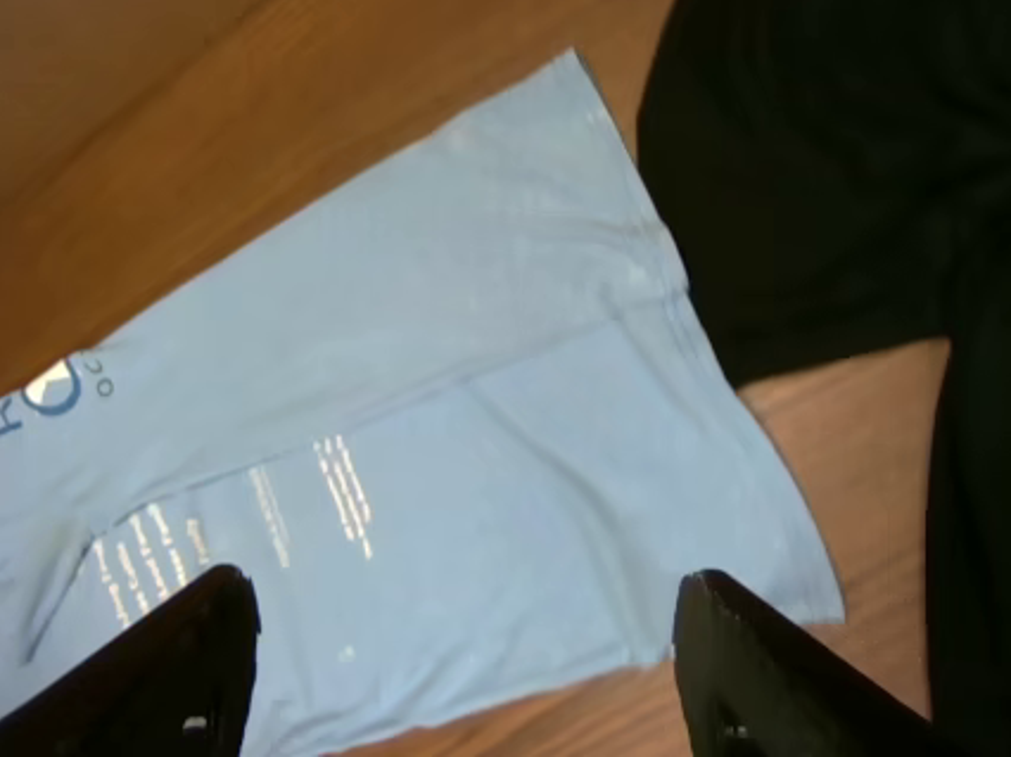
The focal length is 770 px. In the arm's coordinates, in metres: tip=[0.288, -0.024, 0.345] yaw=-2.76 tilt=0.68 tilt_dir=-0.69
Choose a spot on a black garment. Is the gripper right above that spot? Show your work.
Black garment: at (936, 153)
Going straight down, the gripper lands at: (695, 486)
Gap right in the image ~ 0.127 m
Gap up in the image ~ 0.171 m
Image right, in the arm's axes = (cos(yaw), sin(yaw)) = (cos(-2.76), sin(-2.76)) = (-0.928, -0.372)
Image up, in the arm's axes = (-sin(yaw), cos(yaw)) = (0.372, -0.928)
Move = gap right * image right + gap up * image up = 0.127 * (-0.928, -0.372) + 0.171 * (0.372, -0.928) = (-0.054, -0.206) m
Goal = tip + move = (0.288, -0.024) + (-0.054, -0.206) = (0.234, -0.230) m
Distance to move = sqrt((-0.054)**2 + (-0.206)**2) = 0.213 m
Lined up (within 0.02 m)? 0.213 >= 0.02, so no
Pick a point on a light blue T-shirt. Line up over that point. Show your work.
Light blue T-shirt: at (414, 421)
Going straight down, the gripper lands at: (695, 486)
Gap right in the image ~ -0.173 m
Gap up in the image ~ 0.036 m
Image right, in the arm's axes = (cos(yaw), sin(yaw)) = (cos(-2.76), sin(-2.76)) = (-0.928, -0.372)
Image up, in the arm's axes = (-sin(yaw), cos(yaw)) = (0.372, -0.928)
Move = gap right * image right + gap up * image up = -0.173 * (-0.928, -0.372) + 0.036 * (0.372, -0.928) = (0.174, 0.031) m
Goal = tip + move = (0.288, -0.024) + (0.174, 0.031) = (0.462, 0.007) m
Distance to move = sqrt(0.174**2 + 0.031**2) = 0.177 m
Already lined up (within 0.02 m)? 0.177 >= 0.02, so no
